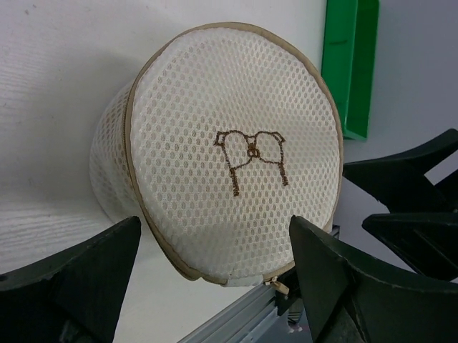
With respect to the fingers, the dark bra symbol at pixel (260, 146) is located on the right.
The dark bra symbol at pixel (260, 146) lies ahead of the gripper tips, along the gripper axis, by five centimetres.
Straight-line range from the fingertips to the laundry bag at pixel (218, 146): four centimetres.
